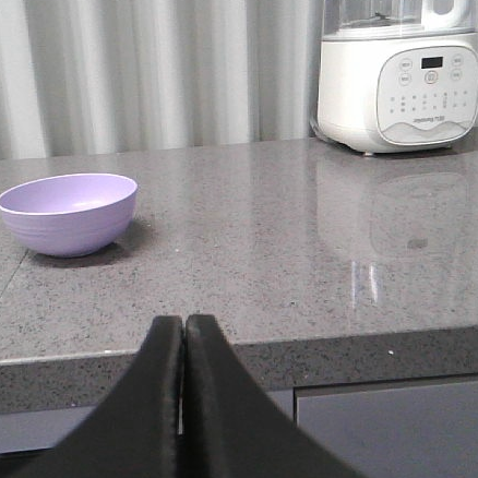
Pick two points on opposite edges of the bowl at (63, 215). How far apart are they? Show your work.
Actual span ≈ 11.7 cm
Edge pixels: (5, 221), (133, 209)
Span in the image = √((133 − 5)² + (221 − 209)²) = 129 px
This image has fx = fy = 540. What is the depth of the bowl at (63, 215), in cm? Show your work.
Depth = focal length × actual span / span in the image = 540 × 11.7 / 129 = 49.0 cm
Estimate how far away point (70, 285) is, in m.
0.467
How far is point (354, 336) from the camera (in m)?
0.372
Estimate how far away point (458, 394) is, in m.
0.405
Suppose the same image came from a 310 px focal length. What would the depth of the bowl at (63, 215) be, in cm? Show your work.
Depth = focal length × actual span / span in the image = 310 × 11.7 / 129 = 28.1 cm
